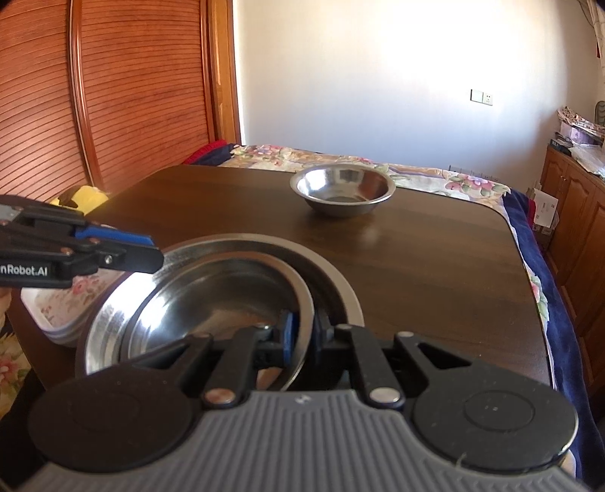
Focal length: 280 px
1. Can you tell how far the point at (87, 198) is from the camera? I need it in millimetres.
Approximately 620 mm.
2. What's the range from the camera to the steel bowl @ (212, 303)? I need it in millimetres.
Approximately 183 mm.
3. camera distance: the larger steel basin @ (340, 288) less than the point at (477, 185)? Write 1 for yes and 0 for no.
1
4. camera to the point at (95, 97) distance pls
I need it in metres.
Approximately 0.632 m.
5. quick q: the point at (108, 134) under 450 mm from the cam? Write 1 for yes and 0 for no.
0
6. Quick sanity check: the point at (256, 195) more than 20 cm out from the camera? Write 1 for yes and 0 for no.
1
